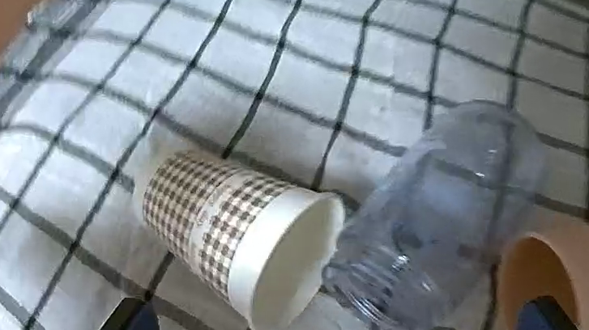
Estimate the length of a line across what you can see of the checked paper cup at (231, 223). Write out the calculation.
True size ≈ 5.9 cm
Edge pixels: (210, 288), (251, 168)
Size in the image = √((251 − 210)² + (288 − 168)²) = 127 px
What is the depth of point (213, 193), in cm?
22.5
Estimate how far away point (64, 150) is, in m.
0.307
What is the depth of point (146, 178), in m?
0.244
